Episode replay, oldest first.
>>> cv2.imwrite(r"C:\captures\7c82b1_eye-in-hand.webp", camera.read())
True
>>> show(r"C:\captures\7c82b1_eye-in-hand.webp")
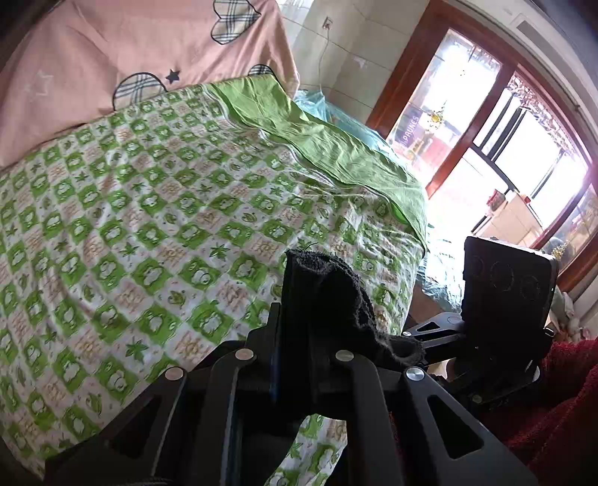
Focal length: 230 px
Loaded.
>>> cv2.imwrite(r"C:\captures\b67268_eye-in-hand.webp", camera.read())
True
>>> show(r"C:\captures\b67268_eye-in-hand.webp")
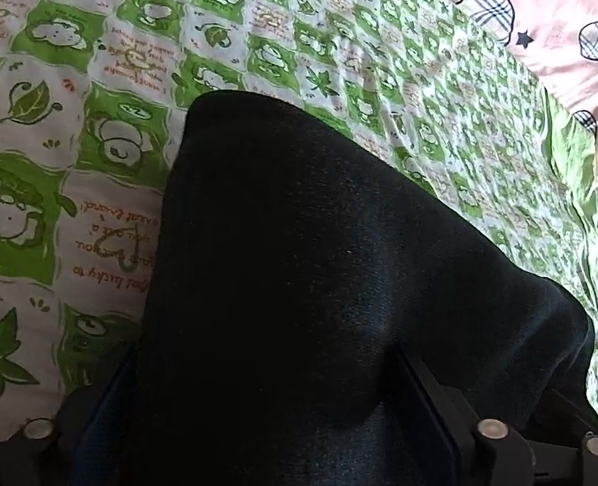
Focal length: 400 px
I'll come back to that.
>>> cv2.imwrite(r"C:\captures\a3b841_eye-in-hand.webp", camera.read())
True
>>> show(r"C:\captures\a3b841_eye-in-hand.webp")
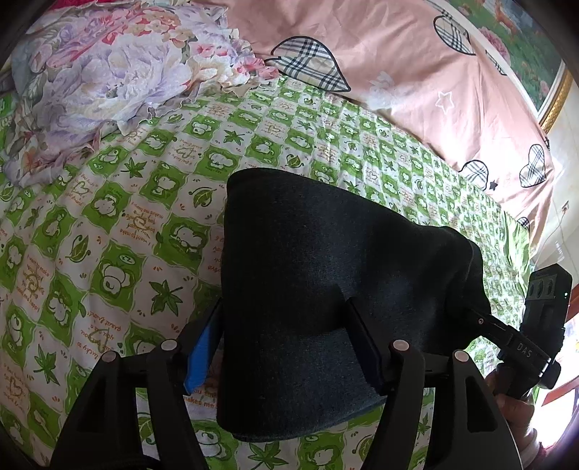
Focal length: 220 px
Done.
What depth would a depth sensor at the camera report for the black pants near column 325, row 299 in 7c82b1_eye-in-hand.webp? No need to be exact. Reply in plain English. Estimated at 10 cm.
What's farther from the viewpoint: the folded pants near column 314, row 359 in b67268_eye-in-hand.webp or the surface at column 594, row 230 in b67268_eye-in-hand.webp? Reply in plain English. The farther one is the surface at column 594, row 230 in b67268_eye-in-hand.webp.
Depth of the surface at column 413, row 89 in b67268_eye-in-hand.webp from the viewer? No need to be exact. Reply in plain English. I'd say 35 cm.
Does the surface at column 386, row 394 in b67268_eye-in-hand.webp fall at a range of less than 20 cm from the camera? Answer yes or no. Yes.
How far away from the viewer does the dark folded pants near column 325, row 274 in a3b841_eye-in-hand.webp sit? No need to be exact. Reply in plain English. Maybe 11 cm.
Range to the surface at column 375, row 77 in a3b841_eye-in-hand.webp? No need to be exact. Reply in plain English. Somewhere near 34 cm.
